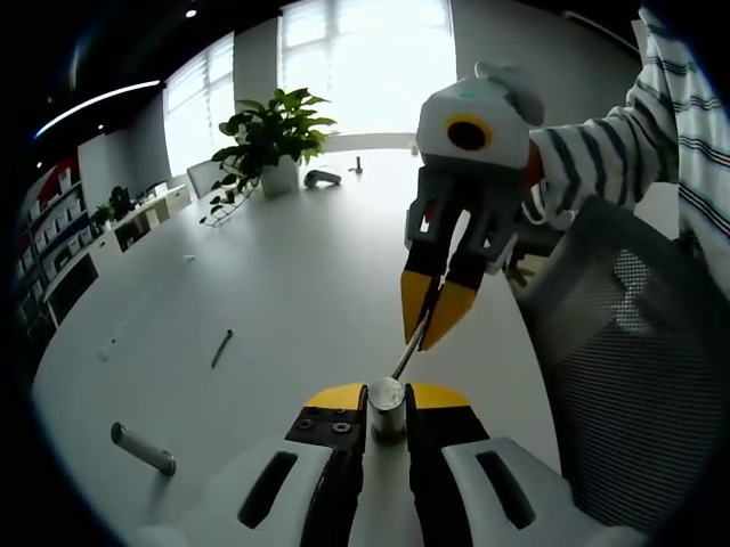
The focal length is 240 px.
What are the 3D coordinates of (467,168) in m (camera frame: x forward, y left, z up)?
(0.144, -0.057, 0.075)

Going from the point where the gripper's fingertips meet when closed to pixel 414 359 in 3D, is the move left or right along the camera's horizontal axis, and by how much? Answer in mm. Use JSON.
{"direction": "right", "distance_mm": 25}

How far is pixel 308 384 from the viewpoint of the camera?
186 mm

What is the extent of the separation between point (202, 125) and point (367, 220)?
3.521 m

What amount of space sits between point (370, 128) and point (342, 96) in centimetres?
45.0

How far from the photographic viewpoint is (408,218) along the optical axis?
0.166 m

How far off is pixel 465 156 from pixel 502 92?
51mm

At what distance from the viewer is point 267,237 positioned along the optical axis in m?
0.430

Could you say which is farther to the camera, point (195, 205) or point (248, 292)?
point (195, 205)

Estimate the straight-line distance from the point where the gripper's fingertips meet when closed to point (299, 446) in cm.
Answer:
6.7

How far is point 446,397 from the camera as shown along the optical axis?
93mm

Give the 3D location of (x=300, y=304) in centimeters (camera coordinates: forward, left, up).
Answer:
(27.0, 9.5, -3.0)

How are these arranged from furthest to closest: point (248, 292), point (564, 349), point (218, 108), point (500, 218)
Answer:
1. point (218, 108)
2. point (248, 292)
3. point (564, 349)
4. point (500, 218)

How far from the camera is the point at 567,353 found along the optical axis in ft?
0.590

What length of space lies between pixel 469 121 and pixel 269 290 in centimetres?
28.9

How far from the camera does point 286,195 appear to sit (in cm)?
68.5

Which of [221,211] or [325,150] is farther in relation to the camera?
[325,150]

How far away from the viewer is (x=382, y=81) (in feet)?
5.586

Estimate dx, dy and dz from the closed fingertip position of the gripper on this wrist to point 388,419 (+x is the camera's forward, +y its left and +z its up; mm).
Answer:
(2, 0, -19)

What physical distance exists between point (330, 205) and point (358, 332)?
0.412 m

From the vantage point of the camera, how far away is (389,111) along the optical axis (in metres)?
1.879

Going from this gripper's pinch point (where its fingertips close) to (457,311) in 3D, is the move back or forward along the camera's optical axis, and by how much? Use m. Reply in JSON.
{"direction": "forward", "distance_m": 0.026}

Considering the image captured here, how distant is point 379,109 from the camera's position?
1.885 m

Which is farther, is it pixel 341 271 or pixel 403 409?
pixel 341 271

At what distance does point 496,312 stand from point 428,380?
0.382 ft

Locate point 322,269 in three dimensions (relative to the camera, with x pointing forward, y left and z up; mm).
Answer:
(328, 83, 14)

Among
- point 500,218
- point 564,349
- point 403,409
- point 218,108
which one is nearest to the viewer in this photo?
point 403,409
